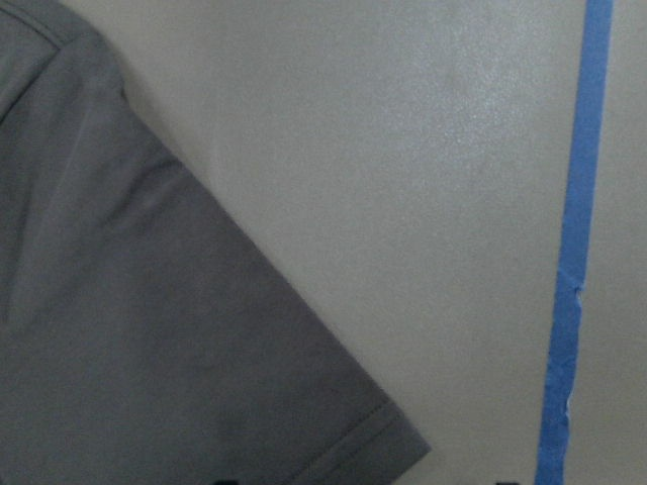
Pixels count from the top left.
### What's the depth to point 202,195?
About 18.2 centimeters.

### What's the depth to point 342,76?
About 18.3 centimeters.

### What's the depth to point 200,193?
About 18.2 centimeters.

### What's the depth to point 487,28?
About 18.2 centimeters.

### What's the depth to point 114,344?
About 17.7 centimeters.

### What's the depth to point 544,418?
About 16.4 centimeters.

